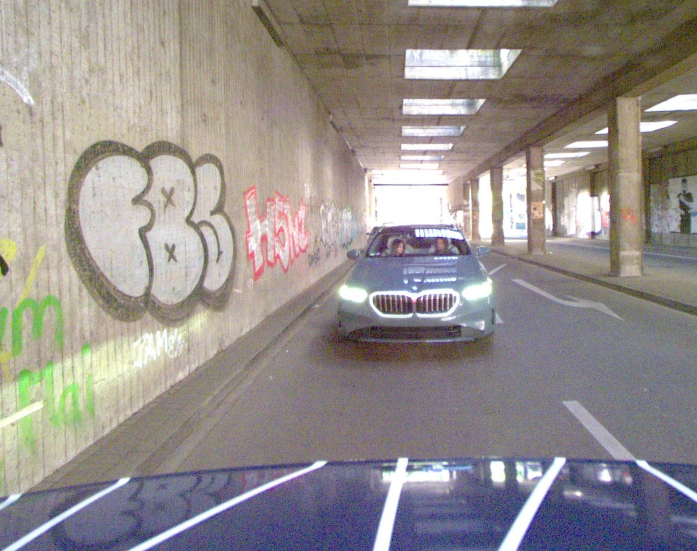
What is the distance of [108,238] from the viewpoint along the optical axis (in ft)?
12.0

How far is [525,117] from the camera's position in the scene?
13.6 metres

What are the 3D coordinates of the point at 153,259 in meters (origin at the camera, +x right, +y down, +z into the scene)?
(-1.66, -0.16, 4.27)

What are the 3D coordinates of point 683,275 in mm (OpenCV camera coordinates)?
(8917, 22, 11386)

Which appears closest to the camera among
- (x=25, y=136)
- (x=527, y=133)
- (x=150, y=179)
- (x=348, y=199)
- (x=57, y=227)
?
(x=25, y=136)

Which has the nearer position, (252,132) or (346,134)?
(252,132)

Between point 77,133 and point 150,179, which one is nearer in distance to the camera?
point 77,133

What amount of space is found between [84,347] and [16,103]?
5.21 ft

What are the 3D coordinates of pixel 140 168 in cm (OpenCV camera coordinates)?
(-170, -91, 403)

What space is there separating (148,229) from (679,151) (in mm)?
23616

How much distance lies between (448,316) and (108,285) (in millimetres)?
3109

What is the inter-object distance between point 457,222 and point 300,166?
1204 inches

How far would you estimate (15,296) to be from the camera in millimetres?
2850

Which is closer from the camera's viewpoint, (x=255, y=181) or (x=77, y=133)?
(x=77, y=133)

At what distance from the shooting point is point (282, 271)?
8.67 metres

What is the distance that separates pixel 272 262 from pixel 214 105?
10.0ft

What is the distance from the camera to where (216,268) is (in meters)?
5.65

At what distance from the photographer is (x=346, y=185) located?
18932mm

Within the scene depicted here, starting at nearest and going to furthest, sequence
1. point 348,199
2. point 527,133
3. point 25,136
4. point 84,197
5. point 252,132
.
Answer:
point 25,136
point 84,197
point 252,132
point 527,133
point 348,199

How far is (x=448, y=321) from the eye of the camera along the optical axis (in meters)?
5.01

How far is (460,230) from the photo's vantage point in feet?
123

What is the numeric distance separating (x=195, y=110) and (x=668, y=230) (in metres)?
23.9

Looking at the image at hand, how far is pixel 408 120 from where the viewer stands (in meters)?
14.5
